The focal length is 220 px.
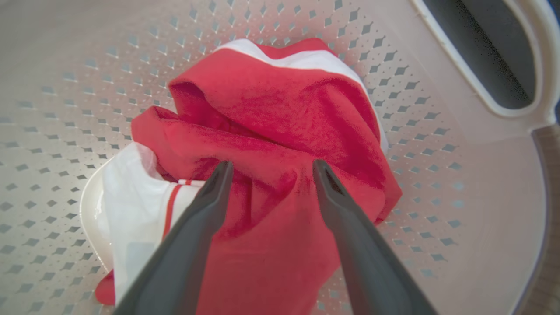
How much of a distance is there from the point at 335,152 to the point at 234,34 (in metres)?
0.12

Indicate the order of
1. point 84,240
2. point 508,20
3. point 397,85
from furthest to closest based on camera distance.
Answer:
point 508,20 > point 84,240 > point 397,85

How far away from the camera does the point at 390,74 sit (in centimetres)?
14.8

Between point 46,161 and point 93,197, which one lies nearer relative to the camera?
point 46,161

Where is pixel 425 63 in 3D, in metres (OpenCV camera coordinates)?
(0.091, -0.055, 0.129)

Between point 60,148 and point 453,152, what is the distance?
266 millimetres

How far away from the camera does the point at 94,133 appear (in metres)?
0.15

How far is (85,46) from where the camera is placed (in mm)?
105

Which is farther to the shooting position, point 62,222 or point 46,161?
point 62,222

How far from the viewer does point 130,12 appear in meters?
0.11

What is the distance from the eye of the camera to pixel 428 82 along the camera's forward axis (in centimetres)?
13.4

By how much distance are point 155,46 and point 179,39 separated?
1.6 centimetres

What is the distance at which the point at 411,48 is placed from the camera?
0.429 ft

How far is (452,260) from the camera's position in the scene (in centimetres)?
11.9

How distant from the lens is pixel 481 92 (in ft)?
0.37

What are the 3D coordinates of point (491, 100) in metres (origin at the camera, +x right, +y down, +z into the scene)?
(0.114, -0.027, 0.109)

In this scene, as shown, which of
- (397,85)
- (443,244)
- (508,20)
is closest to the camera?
(443,244)

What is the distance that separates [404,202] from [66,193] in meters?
0.27

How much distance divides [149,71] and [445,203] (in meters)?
0.22

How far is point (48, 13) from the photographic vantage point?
0.08m

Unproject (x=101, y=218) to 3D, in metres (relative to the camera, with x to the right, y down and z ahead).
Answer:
(-0.160, 0.061, 0.186)

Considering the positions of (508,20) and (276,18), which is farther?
(508,20)

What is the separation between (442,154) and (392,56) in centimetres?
7.6
